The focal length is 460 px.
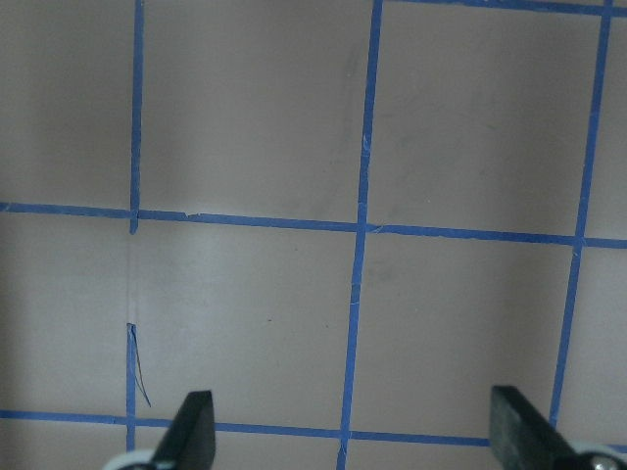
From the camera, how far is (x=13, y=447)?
0.53 meters

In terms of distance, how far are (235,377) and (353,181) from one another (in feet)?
0.84

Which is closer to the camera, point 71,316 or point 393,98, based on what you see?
point 393,98

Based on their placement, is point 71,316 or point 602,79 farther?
point 71,316

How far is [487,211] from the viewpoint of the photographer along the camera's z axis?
19.35 inches

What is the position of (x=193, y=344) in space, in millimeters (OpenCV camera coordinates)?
(-137, 122, 511)

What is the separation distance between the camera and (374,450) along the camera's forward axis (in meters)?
0.53

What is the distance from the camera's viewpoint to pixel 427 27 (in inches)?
18.36

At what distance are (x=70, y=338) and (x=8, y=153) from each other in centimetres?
21.2

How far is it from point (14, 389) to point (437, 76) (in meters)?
0.58

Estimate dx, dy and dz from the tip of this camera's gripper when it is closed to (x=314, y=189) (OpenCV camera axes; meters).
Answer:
(-0.012, -0.107, 0.328)

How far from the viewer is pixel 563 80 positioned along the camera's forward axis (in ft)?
1.55

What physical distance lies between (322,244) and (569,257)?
0.27 m

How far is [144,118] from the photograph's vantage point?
479mm

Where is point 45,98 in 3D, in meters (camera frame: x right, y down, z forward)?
(-0.283, -0.144, 0.476)

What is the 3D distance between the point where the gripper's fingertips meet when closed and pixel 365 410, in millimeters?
391

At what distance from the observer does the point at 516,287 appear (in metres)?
0.50

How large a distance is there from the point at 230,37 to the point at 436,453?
0.51m

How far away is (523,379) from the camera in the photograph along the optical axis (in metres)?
0.52

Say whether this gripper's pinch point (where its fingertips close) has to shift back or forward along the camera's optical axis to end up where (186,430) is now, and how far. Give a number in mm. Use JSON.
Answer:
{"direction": "back", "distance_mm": 40}

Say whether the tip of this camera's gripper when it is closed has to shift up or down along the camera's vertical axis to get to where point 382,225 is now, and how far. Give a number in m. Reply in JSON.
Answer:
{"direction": "up", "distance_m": 0.068}

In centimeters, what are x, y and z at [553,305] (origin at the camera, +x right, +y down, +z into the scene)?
(26.4, 7.9, 50.5)

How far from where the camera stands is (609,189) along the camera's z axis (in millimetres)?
488

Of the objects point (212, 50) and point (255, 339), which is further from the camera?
point (255, 339)

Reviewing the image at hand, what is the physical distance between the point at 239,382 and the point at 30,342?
239 millimetres
